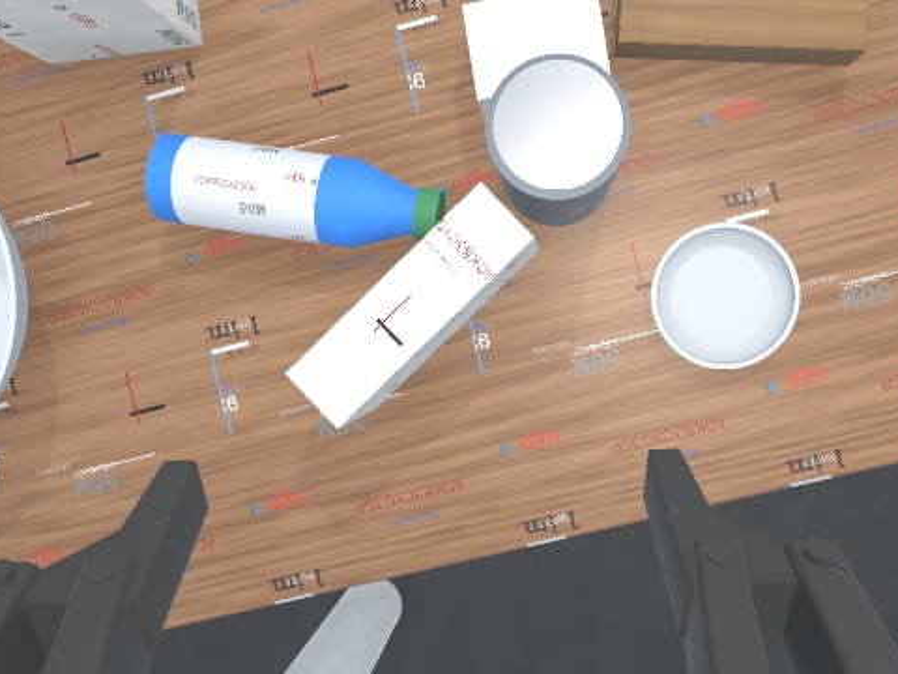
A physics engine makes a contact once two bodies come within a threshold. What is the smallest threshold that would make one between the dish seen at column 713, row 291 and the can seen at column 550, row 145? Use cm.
4.7 cm

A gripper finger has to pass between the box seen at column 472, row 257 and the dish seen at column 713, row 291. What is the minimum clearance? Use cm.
6.9 cm

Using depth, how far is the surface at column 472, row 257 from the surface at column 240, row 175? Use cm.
14.7 cm

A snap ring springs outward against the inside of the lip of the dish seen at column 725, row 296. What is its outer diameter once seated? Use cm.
7.9 cm

